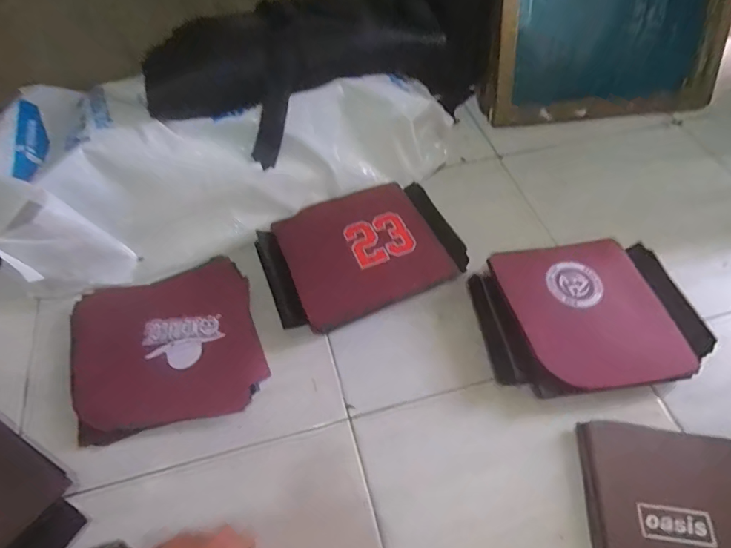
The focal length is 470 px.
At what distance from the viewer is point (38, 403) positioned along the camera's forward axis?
614 millimetres

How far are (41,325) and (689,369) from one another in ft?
2.994

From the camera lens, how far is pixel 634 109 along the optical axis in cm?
98.2

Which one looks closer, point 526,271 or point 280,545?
point 280,545

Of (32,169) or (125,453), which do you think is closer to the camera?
(125,453)

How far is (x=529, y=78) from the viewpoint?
920 millimetres

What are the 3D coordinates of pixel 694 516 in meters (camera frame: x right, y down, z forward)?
(0.366, 0.269, 0.537)

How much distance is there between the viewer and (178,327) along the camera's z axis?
2.163ft

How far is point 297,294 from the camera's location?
68.5 centimetres

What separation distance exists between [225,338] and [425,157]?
453 mm

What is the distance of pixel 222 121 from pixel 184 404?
0.421m

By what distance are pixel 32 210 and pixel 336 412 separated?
0.486 m

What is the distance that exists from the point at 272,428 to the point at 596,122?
872 millimetres

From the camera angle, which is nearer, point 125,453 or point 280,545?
point 280,545

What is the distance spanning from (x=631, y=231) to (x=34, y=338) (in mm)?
925

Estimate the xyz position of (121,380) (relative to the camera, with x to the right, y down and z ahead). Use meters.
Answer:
(-0.325, 0.141, 0.624)

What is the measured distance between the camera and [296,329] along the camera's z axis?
67.1 cm

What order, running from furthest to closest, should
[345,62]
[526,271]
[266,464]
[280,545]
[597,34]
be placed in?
[597,34] → [345,62] → [526,271] → [266,464] → [280,545]

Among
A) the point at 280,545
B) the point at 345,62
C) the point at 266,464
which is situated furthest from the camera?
the point at 345,62

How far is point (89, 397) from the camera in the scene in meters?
0.611

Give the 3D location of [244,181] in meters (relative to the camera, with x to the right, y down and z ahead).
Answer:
(-0.191, -0.146, 0.727)

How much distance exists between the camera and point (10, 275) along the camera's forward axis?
0.689 m

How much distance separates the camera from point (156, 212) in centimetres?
70.4
